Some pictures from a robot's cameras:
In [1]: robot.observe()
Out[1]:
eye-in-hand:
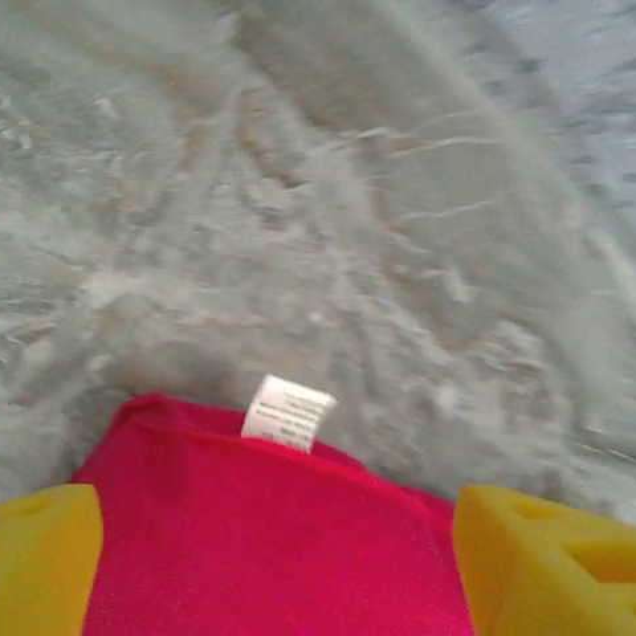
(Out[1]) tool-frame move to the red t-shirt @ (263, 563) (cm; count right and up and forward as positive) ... (-0.4, -8.5, 5.9)
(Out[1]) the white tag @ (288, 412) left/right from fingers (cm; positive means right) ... 0.5
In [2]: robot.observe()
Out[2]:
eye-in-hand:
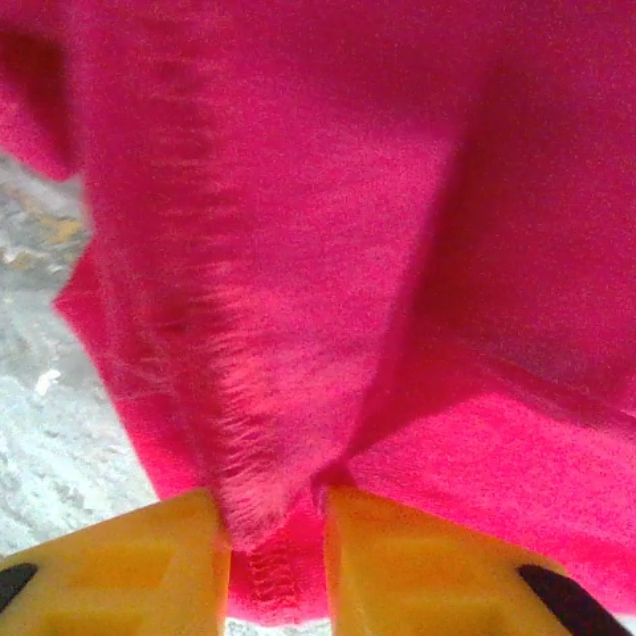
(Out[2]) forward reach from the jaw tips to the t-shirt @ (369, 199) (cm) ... 2.0
